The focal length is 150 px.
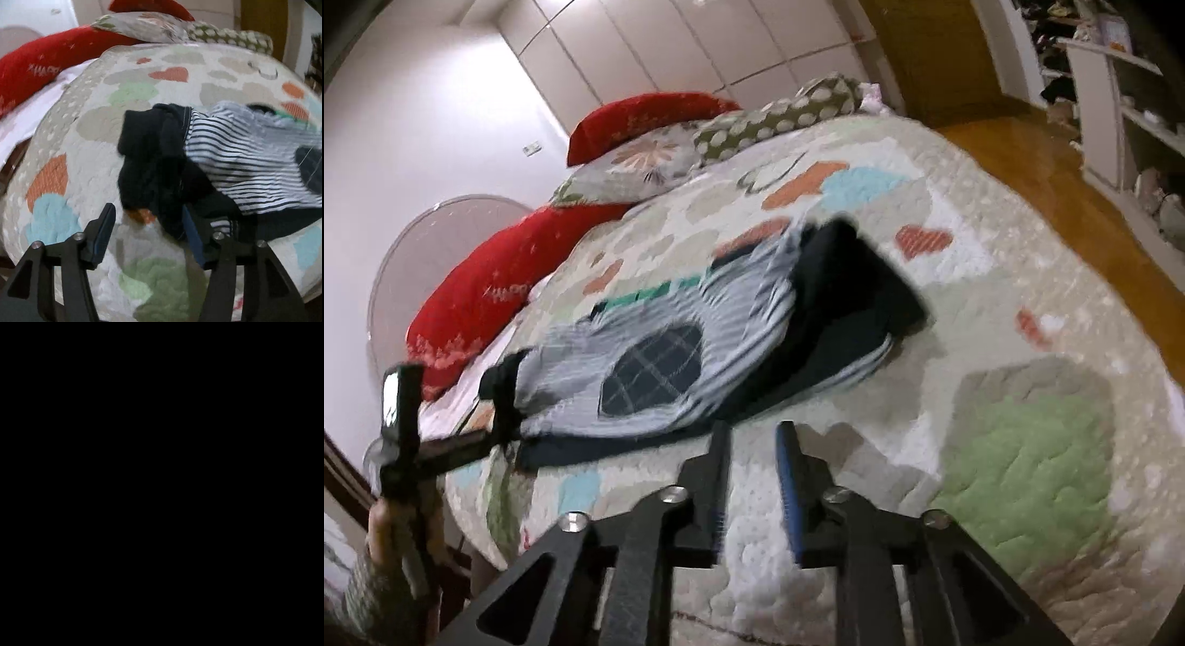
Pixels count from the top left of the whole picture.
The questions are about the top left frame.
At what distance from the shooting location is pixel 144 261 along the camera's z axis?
11.2cm

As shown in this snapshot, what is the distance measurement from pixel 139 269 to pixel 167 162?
97mm

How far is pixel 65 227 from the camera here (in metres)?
0.126

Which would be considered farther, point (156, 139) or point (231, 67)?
point (231, 67)

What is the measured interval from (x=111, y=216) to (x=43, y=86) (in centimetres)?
63.6

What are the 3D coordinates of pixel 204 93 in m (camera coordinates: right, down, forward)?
(0.079, -0.121, 0.247)

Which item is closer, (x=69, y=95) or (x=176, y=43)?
(x=69, y=95)

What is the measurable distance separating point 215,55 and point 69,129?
18.16 inches

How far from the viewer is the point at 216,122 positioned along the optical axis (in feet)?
0.460

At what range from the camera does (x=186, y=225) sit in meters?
0.102

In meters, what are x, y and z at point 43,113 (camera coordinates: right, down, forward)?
(-0.289, -0.124, 0.284)

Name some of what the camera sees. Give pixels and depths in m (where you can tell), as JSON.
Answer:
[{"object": "quilted bedspread", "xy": [90, 129], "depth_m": 0.216}, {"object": "pants", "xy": [256, 158]}]

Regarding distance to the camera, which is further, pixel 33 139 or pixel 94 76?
pixel 94 76

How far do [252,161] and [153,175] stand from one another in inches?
3.83

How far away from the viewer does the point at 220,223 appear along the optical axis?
0.113 meters

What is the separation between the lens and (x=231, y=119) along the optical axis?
145 millimetres

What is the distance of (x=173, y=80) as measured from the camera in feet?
0.930

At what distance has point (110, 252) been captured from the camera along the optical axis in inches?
4.61
